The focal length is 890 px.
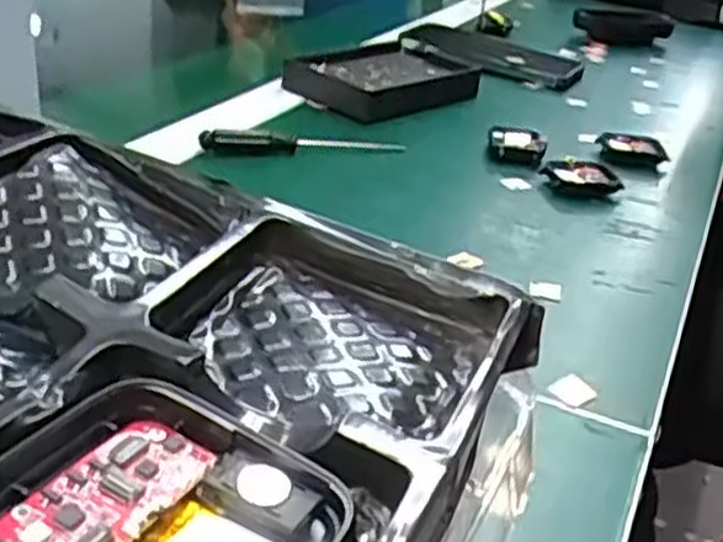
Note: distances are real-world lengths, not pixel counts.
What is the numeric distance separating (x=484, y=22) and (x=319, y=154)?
1.345 ft

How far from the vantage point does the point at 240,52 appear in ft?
6.046

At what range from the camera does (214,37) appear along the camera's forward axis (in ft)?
6.014

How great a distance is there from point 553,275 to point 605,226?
0.282 ft

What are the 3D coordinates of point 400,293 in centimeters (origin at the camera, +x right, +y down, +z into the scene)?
(0.8, 0.4, 17.3)

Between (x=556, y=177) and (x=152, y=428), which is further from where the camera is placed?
(x=556, y=177)

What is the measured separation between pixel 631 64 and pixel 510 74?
0.569ft

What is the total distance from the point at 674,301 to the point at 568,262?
5.6 cm

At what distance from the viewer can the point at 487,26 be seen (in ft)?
2.931

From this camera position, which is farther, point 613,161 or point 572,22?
point 572,22

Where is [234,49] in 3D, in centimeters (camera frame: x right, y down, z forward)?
(-26.0, -45.5, 184.3)

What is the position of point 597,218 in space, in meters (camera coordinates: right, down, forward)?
(0.140, -0.031, 0.521)

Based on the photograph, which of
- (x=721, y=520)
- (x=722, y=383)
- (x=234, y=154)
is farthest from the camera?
(x=721, y=520)

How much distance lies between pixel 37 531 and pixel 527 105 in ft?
2.280

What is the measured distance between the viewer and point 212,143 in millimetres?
541

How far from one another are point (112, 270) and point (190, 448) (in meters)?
0.050

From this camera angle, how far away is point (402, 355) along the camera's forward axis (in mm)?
159

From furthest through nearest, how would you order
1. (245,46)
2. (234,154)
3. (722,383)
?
(245,46)
(722,383)
(234,154)

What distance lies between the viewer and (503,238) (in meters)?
0.478

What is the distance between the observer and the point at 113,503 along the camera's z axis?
0.391ft

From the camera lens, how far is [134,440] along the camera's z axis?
5.06 inches

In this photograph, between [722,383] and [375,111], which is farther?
[722,383]

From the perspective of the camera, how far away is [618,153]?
60.8 centimetres
